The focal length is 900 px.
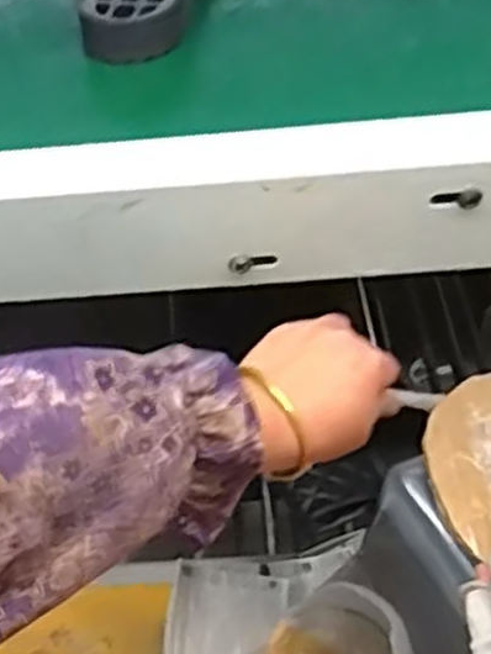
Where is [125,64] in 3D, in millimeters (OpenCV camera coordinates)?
(-78, -164, 596)

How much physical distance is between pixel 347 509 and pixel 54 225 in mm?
366

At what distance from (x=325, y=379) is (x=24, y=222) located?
0.186 meters

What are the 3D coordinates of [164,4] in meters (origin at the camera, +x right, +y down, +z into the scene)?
(-0.053, -0.198, 0.593)

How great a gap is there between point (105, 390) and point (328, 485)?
1.298ft

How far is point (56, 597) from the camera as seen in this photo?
365 millimetres

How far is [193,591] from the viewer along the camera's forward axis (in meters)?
0.602

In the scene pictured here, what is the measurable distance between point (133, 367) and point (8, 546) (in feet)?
0.329

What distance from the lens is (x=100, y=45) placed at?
584mm

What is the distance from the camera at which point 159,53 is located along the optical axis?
591 millimetres

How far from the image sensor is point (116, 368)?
404mm

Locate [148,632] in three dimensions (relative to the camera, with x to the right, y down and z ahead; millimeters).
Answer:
(-70, 224, 637)

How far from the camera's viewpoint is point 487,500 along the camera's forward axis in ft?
1.642

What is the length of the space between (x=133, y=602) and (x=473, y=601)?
0.287m

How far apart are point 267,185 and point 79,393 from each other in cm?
17.4

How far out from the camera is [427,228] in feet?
1.752

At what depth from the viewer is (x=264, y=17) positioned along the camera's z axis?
2.062 feet

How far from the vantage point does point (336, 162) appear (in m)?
0.504
